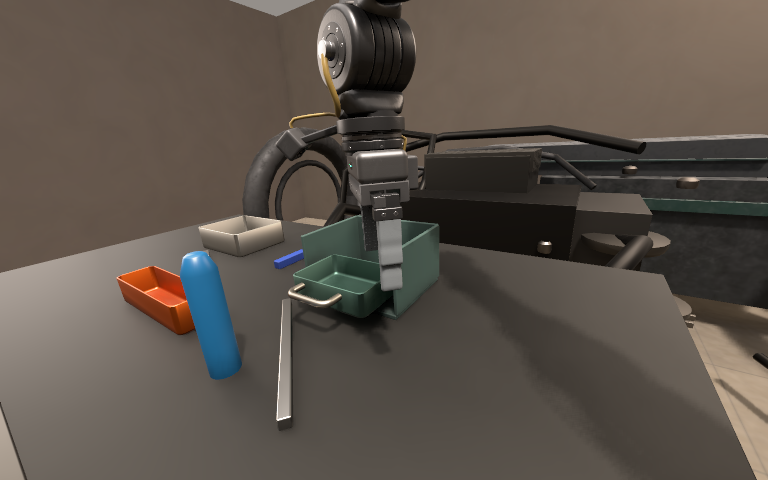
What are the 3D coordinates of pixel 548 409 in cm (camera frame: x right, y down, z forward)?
(15.7, 16.2, 28.6)

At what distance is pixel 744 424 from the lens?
3.570ft

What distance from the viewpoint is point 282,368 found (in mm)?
340

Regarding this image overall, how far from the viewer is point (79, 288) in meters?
0.62

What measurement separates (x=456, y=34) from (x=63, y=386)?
10.782ft

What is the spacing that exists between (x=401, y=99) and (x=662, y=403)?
0.39m

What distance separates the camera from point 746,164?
142.8 cm

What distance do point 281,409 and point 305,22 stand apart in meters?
4.36

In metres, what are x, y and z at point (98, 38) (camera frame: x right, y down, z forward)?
(-2.361, -1.666, 2.485)

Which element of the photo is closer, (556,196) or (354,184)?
(354,184)

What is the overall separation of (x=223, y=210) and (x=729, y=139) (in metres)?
4.11

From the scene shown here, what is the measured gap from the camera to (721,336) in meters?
1.53

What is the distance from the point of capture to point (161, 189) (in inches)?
117.70

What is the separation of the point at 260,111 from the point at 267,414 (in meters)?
4.15

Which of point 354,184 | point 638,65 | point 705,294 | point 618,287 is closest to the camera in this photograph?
point 354,184

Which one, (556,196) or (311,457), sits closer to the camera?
(311,457)

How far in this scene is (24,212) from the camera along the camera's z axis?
2.27 m

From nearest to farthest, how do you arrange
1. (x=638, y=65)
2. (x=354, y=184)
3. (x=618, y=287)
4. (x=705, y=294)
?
(x=354, y=184), (x=618, y=287), (x=705, y=294), (x=638, y=65)

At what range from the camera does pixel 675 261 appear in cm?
160.3

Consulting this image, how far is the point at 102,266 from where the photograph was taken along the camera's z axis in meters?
0.73

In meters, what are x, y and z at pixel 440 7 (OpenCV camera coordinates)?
(0.513, -2.110, 2.727)

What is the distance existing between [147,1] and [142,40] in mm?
352

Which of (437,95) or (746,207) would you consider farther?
(437,95)
